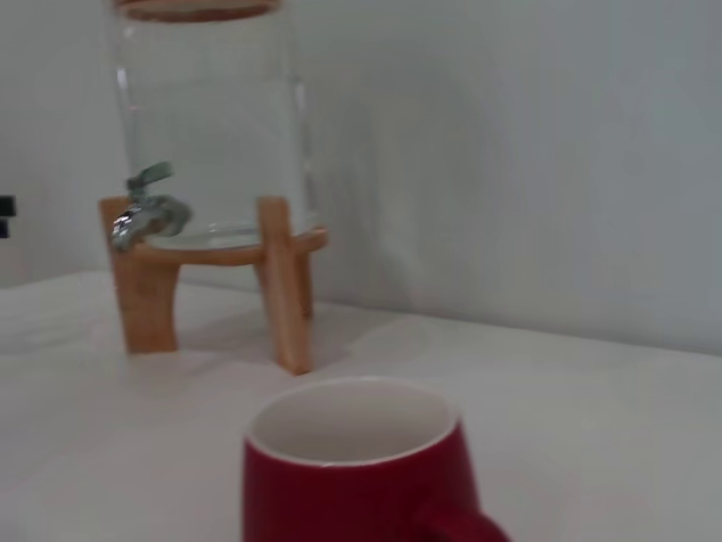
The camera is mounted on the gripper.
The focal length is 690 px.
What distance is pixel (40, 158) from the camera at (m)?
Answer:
1.077m
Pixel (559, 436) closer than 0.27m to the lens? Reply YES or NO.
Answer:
NO
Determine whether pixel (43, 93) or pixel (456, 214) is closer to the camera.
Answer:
pixel (456, 214)
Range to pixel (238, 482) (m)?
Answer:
0.389m
